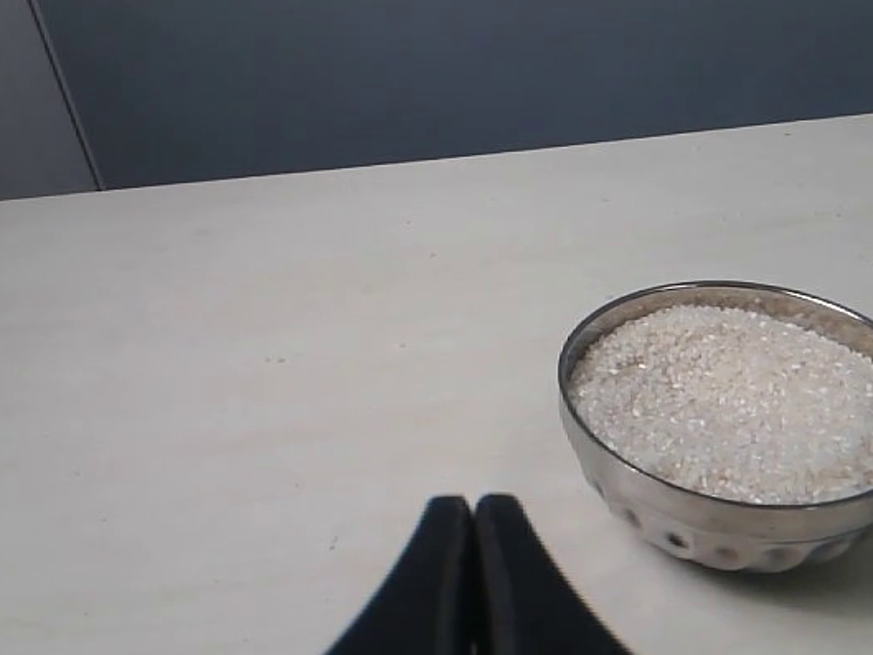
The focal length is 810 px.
<question>Along the approach direction, how far must the gripper still advance to reach the bowl at pixel (717, 533)?</question>
<answer>5.1 inches</answer>
<question>What lateral offset do the fingertips have to make up to be aligned with the bowl at pixel (717, 533)?</question>
<answer>right 3.3 inches</answer>
